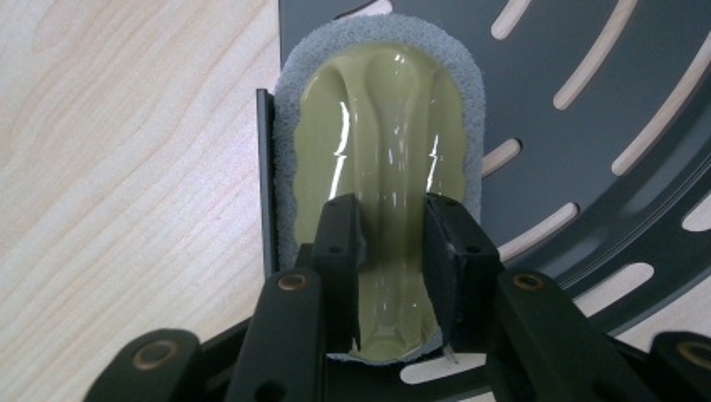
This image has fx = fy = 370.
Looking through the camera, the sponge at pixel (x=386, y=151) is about 3.9 inches away.
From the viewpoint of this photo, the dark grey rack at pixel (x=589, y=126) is 6.2 inches away.
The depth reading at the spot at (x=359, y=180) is 4.0 inches.
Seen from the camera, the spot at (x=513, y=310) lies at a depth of 2.5 inches.
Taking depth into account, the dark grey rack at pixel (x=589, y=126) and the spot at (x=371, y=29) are 4.2 inches apart.
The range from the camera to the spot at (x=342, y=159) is 4.2 inches.
